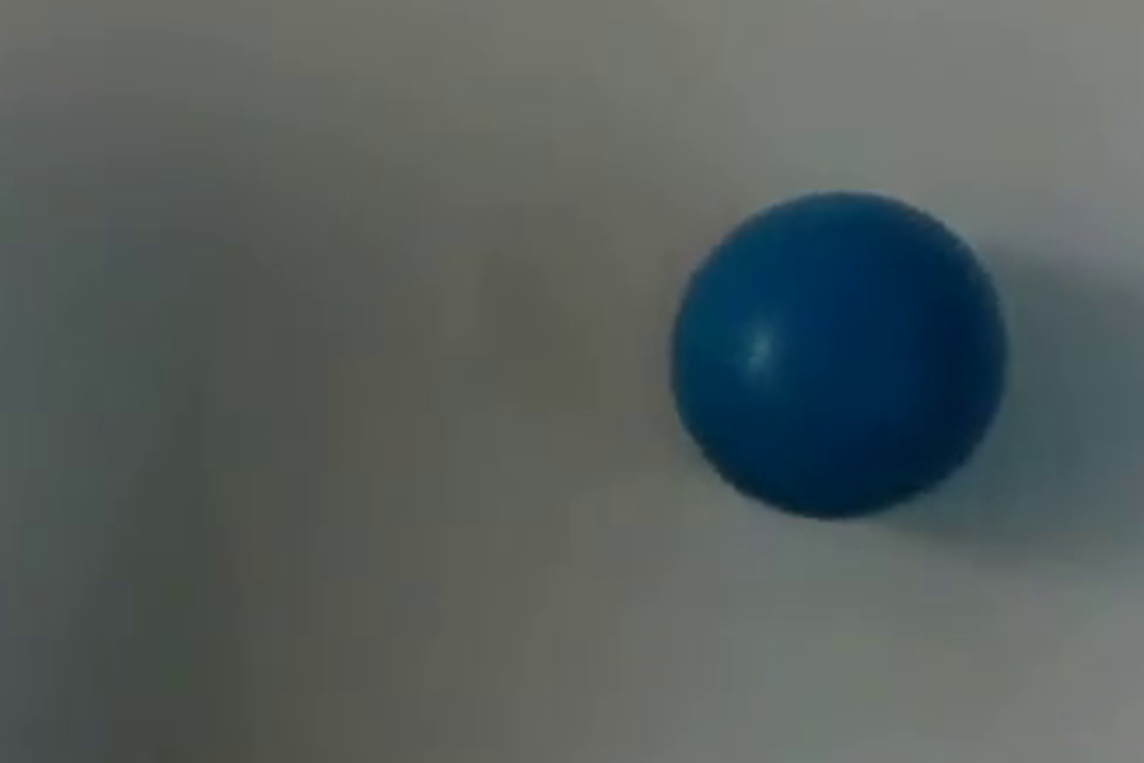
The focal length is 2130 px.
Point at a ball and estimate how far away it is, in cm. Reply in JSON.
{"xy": [834, 355], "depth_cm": 26.9}
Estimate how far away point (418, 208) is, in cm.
31.1
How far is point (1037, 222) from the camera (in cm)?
31.2
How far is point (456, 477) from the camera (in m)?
0.308
